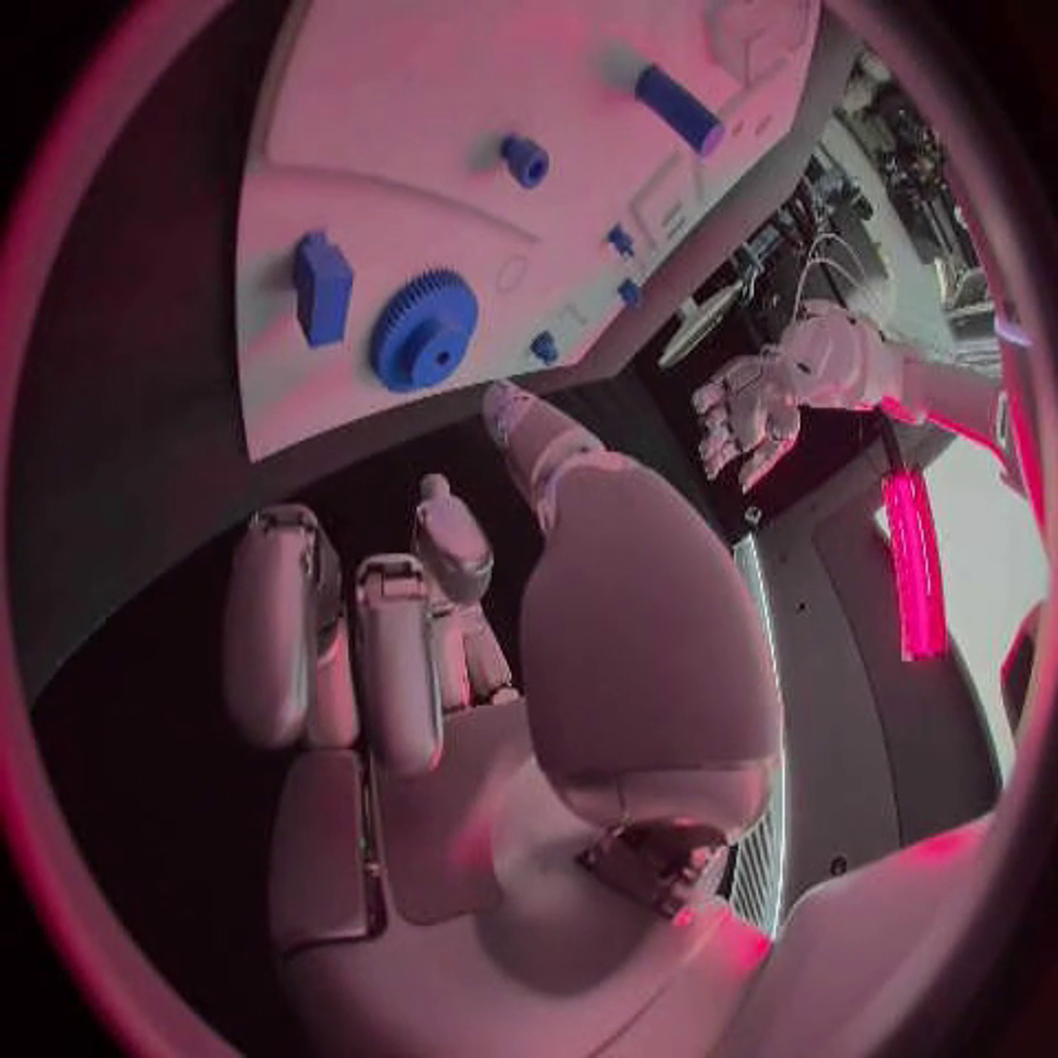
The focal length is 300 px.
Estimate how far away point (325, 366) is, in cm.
12.1
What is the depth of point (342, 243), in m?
0.079
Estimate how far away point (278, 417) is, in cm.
11.9
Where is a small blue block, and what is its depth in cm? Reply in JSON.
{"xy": [320, 274], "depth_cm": 6.3}
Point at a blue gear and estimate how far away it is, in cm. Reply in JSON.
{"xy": [424, 331], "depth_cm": 12.9}
